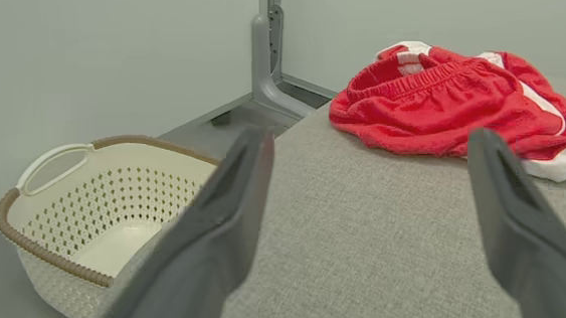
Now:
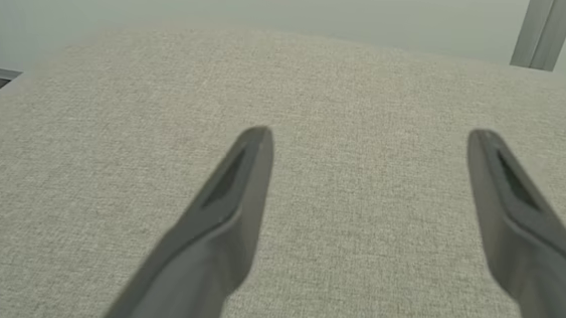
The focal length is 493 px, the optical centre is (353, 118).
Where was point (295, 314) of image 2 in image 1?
out of view
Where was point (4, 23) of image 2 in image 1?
[308, 44]
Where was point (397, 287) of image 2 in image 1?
out of view
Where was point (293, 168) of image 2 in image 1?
out of view
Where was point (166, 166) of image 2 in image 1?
hidden
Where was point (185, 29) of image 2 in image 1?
hidden
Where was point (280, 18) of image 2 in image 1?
hidden
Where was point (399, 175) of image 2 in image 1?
out of view
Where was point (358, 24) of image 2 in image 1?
out of view
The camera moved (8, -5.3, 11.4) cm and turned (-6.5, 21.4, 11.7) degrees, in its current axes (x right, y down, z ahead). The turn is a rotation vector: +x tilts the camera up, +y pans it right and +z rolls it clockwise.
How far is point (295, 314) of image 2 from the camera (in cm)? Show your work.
Same point in image 1: out of view, so can't triangulate
Estimated depth ~ 22.5 cm
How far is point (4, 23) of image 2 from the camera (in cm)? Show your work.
Same point in image 1: (308, 44)
Lens distortion: too large to triangulate
Estimated depth ~ 85.1 cm
